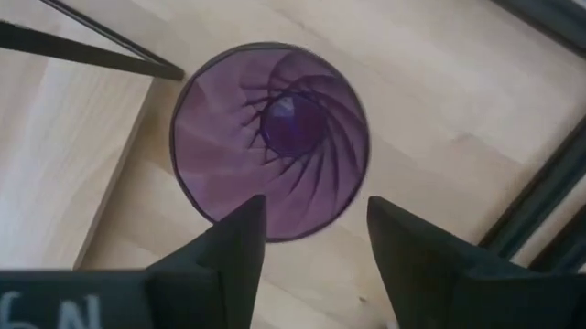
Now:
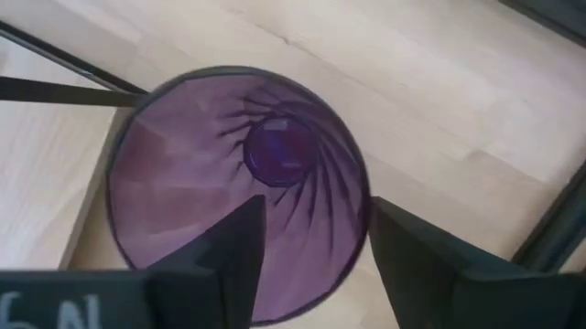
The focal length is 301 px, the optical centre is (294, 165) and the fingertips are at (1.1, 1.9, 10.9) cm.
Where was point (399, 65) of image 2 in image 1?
[400, 54]
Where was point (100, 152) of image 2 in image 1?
[137, 113]
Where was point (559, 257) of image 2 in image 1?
[519, 239]
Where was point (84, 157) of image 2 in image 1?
[125, 116]
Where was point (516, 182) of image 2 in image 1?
[497, 164]
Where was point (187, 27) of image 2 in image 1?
[214, 9]
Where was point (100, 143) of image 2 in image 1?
[138, 106]
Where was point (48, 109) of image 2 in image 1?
[92, 74]
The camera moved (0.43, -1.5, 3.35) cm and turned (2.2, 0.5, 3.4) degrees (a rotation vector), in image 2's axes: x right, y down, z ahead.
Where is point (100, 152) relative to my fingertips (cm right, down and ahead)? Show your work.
Match in image 1: (137, 113)
Lens distortion: small
Corrected for the turn = (137, 113) rotated by (-2.2, -0.5, -3.4) degrees = (132, 134)
Disparity in x = 132 − 100 = 32 px
Pixels from centre = 132 − 294 = -162 px
Depth = (focal length × move right − pixels from centre × move ahead) ÷ disparity = (301 × 0.43 − (-162) × 3.35) ÷ 32 = (129.43 − (-542.7)) ÷ 32 = 672.13 ÷ 32 = 21.0 cm
Right of the camera ≈ -13.7 cm
Down from the camera ≈ -0.9 cm
Offset = (right, down, depth) − fingertips = (-13.7, -0.9, 21.0) − (1.1, 1.9, 10.9) = (-14.8, -2.8, 10.1) cm
Between the fingers? no
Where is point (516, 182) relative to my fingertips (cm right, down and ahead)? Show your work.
Match in image 1: (497, 164)
Lens distortion: small
Corrected for the turn = (497, 164) rotated by (-2.2, -0.5, -3.4) degrees = (493, 164)
Disparity in x = 493 − 516 = -23 px
Pixels from centre = 493 − 294 = 199 px
Depth = (focal length × move right − pixels from centre × move ahead) ÷ disparity = (301 × 0.43 − 199 × 3.35) ÷ (-23) = (129.43 − 666.65) ÷ (-23) = -537.22 ÷ (-23) = 23.4 cm
Right of the camera ≈ 17.6 cm
Down from the camera ≈ 1.4 cm
Offset = (right, down, depth) − fingertips = (17.6, 1.4, 23.4) − (1.1, 1.9, 10.9) = (16.5, -0.5, 12.5) cm
Between the fingers? no
